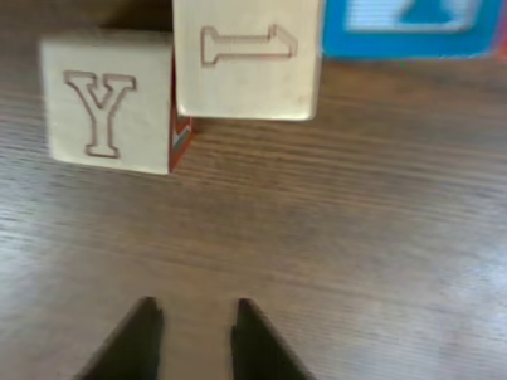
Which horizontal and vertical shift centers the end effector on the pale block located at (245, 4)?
Right 1.1 centimetres / up 6.7 centimetres.
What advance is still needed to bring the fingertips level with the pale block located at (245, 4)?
1.9 centimetres.
